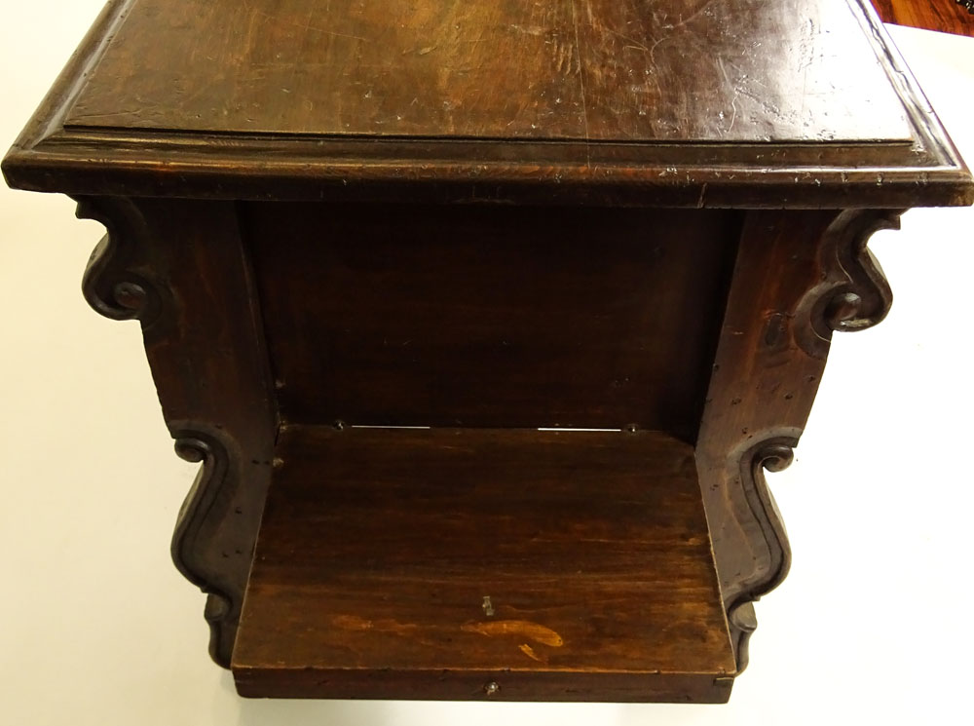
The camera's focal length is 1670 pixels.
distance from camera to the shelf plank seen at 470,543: 5.8 feet.
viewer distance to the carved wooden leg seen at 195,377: 5.7 feet.
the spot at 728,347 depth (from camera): 5.7 feet.
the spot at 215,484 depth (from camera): 6.1 feet.
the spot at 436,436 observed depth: 6.1 feet.
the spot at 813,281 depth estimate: 5.5 feet.
